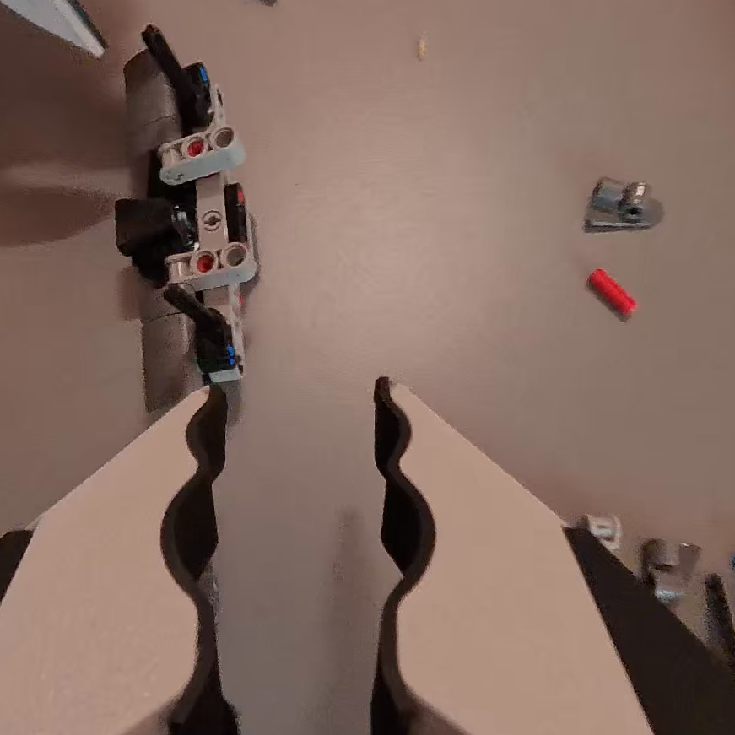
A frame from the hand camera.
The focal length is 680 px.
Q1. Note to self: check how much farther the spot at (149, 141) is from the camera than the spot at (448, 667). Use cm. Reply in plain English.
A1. With the spot at (448, 667) set to zero depth, the spot at (149, 141) sits at 12.5 centimetres.

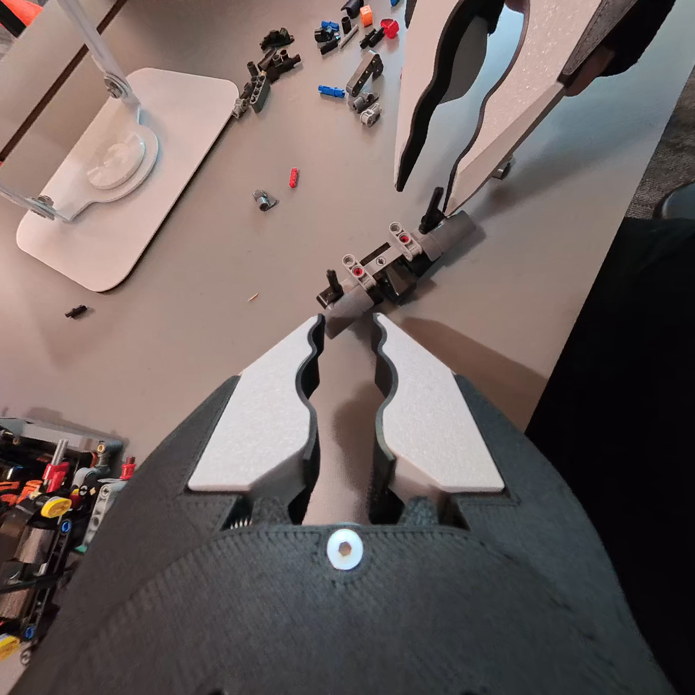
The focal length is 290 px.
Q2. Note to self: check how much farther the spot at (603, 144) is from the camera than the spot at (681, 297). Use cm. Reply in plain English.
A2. With the spot at (681, 297) set to zero depth, the spot at (603, 144) sits at 3.1 centimetres.

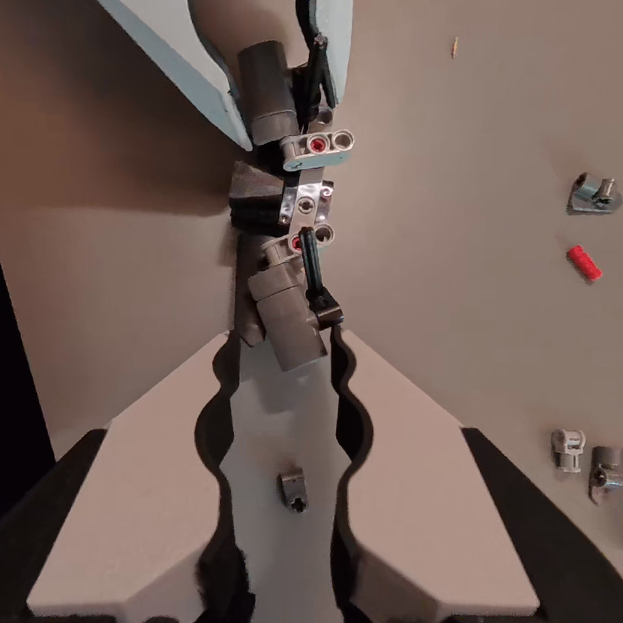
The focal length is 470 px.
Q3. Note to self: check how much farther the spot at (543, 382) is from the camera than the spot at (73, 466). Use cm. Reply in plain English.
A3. With the spot at (73, 466) set to zero depth, the spot at (543, 382) sits at 10.7 centimetres.

